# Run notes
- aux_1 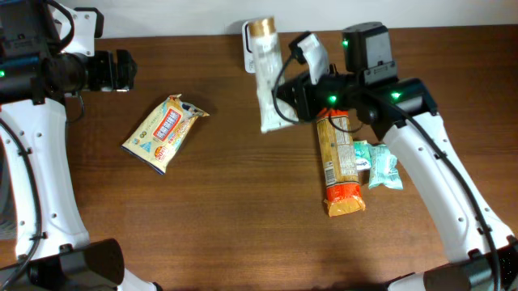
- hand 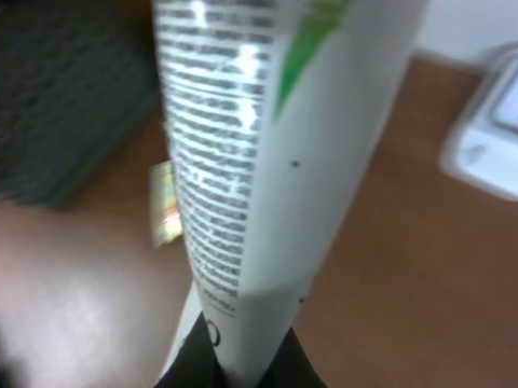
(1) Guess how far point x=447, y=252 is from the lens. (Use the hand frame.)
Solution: 36.7 cm
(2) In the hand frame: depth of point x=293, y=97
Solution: 5.3 cm
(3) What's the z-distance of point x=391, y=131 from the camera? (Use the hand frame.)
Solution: 45.4 cm
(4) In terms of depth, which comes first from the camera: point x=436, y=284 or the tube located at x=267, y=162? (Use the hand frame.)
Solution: the tube located at x=267, y=162
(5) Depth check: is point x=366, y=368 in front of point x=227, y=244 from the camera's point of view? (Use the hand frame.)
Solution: no
